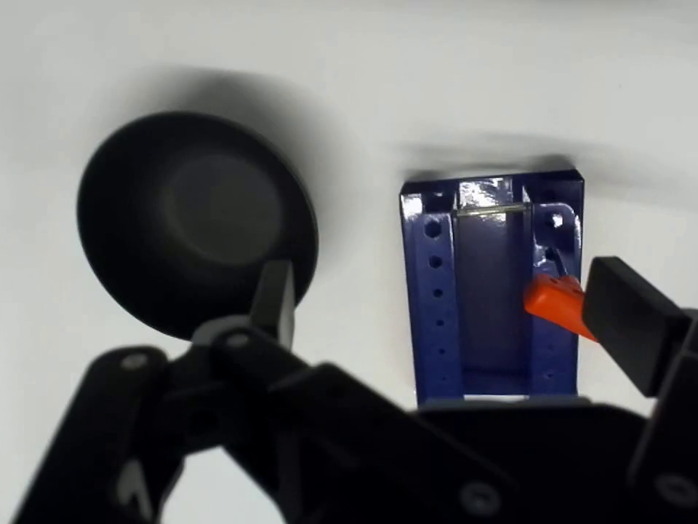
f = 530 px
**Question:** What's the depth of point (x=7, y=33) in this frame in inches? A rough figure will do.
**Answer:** 18

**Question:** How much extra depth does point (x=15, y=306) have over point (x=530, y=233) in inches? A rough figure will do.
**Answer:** 7

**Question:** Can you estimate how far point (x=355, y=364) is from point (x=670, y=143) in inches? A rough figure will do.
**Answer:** 12

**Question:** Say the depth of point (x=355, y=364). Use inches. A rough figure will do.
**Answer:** 19

